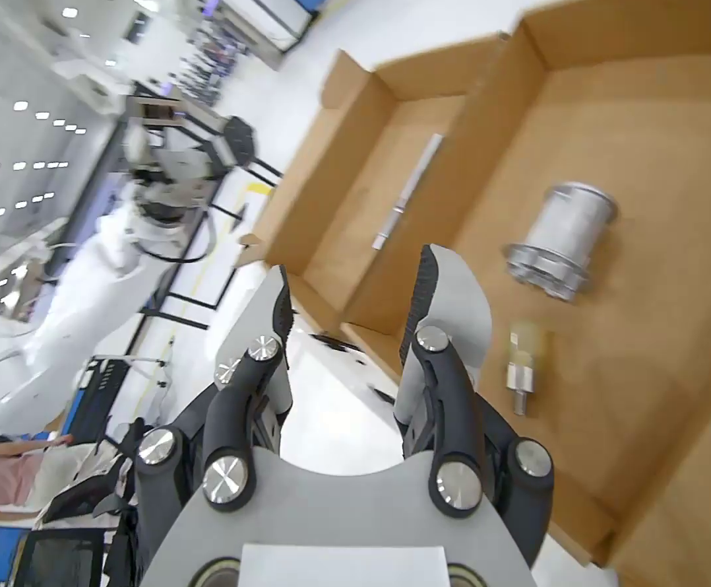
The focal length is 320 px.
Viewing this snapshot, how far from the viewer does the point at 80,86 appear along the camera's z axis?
406.4cm

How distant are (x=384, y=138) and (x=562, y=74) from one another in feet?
0.799

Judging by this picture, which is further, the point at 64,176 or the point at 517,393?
the point at 64,176

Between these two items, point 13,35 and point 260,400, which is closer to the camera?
point 260,400

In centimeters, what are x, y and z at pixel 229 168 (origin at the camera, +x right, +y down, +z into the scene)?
(-15.3, -14.6, 36.9)

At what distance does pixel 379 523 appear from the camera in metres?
0.057

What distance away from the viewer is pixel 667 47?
189mm

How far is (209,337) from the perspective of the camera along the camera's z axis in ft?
2.250

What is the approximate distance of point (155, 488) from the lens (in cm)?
6.6

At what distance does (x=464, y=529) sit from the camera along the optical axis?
57 millimetres

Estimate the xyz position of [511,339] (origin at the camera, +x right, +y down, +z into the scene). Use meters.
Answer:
(0.111, 0.034, 0.235)

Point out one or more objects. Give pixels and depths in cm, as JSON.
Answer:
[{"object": "small stud", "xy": [522, 364], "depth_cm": 22.4}]

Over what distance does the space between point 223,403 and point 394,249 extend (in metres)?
0.221

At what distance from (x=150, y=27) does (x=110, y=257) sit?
569.6 centimetres

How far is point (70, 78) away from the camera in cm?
396.1

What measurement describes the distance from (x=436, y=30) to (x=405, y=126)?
1.917 metres

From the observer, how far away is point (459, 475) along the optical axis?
6.1 centimetres

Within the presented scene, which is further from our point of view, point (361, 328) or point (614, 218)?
point (361, 328)
